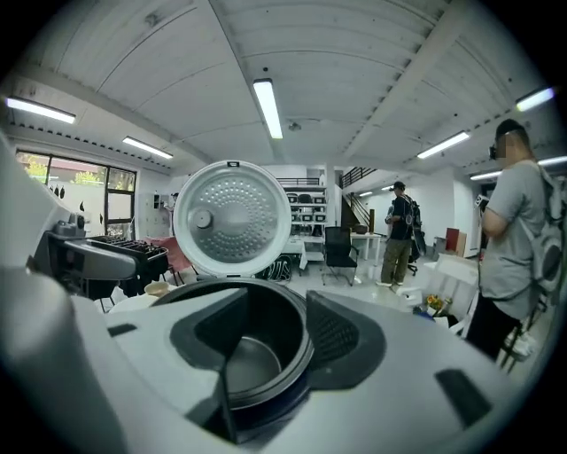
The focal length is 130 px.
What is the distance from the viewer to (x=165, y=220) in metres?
3.519

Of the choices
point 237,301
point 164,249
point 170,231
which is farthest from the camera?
point 170,231

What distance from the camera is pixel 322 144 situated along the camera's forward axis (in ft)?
9.114

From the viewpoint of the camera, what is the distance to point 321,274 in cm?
251.0

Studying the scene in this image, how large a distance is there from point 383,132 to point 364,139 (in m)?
0.437

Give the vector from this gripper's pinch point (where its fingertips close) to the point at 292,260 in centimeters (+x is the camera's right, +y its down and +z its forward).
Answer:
(36.3, 65.1, 263.5)

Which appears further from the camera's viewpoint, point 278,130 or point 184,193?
point 278,130

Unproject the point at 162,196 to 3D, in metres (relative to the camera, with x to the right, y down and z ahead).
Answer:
(-3.448, -0.925, 3.319)

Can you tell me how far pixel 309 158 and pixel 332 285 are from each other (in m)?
3.132

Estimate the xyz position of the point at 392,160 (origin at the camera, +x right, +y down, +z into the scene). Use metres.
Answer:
(3.449, -1.937, 2.962)

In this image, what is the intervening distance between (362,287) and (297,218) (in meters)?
2.006

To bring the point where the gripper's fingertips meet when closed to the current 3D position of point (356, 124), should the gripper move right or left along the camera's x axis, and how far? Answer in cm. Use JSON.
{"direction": "right", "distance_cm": 151.7}

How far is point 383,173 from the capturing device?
3936mm

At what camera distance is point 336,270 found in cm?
263.1

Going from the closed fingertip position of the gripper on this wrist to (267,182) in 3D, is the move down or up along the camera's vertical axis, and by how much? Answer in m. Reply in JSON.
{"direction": "up", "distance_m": 0.155}

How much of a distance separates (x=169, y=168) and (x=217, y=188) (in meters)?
5.160

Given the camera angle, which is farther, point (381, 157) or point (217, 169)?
point (381, 157)

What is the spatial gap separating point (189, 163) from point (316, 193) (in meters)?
3.938

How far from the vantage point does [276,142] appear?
280.4cm

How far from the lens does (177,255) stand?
181.2cm

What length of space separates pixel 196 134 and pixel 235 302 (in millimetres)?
3300

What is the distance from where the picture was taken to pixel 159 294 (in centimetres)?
43.9

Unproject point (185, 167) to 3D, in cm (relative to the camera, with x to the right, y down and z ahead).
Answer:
(-301.1, -199.4, 377.2)

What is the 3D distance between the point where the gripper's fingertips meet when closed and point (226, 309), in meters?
0.040

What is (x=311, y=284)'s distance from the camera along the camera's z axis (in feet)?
7.111

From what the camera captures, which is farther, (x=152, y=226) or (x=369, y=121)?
(x=152, y=226)

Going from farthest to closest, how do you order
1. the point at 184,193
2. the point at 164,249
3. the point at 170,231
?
the point at 170,231 > the point at 164,249 > the point at 184,193
